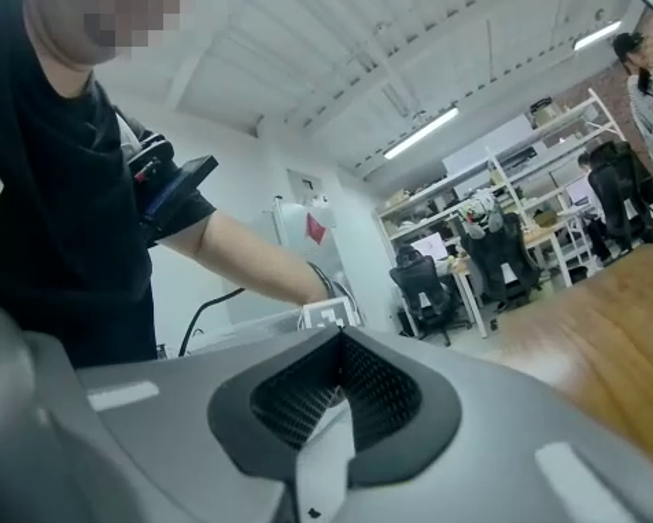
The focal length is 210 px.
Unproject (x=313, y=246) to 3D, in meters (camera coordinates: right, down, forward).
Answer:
(-0.064, -0.073, 1.010)

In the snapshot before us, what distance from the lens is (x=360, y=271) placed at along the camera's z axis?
2278 millimetres

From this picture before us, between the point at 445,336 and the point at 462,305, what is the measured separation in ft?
2.31

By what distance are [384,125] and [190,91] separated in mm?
2302

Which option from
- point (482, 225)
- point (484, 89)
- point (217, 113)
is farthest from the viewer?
point (484, 89)

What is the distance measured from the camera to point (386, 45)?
1.20 metres

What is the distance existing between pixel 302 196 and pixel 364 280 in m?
1.14

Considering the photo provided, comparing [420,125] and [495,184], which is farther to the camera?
[420,125]

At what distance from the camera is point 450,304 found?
1922mm

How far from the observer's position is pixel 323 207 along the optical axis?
1.83 meters

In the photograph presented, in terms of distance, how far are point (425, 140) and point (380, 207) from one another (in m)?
1.35

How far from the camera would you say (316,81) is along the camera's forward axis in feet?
4.88

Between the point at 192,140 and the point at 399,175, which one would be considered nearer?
the point at 192,140

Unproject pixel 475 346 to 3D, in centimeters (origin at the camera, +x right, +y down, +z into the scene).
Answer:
(127.6, 79.3, 153.2)

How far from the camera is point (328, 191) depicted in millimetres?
2010

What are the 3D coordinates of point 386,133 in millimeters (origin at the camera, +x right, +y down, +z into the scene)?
(840, -1819, 2541)

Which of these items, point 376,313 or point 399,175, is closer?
point 376,313

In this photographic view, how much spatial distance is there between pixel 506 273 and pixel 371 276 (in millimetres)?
1432

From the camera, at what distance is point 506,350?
0.41 metres

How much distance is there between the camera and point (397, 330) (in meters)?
2.45

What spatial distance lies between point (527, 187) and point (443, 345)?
2913 millimetres

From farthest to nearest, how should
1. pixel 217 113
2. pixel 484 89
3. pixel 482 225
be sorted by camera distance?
pixel 484 89 > pixel 217 113 > pixel 482 225

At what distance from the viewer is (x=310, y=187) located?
1.80 meters
